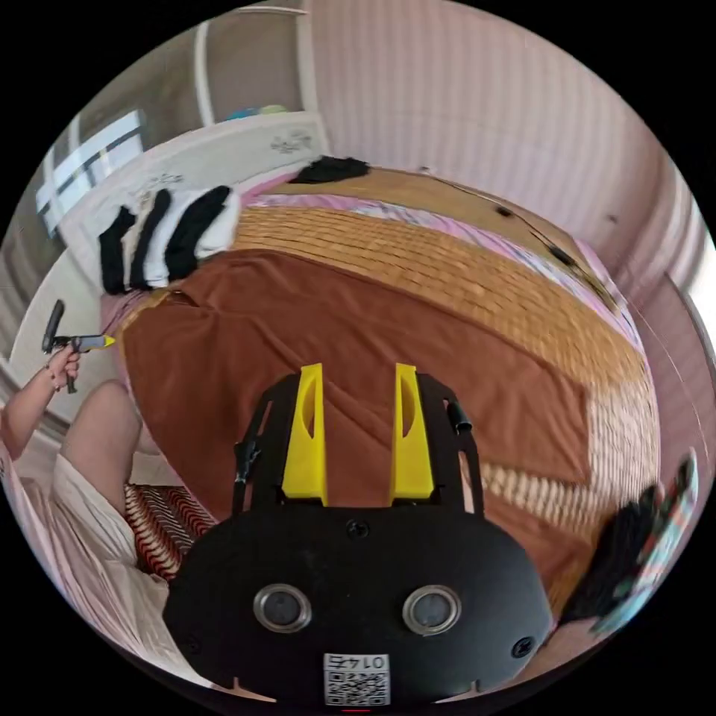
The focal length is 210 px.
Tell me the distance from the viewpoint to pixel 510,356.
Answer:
33.6 cm
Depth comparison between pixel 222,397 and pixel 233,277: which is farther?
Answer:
pixel 233,277
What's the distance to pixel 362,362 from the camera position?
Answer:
34.1 cm
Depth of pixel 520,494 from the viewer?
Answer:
21.5 cm
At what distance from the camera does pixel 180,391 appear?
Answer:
28.9 cm
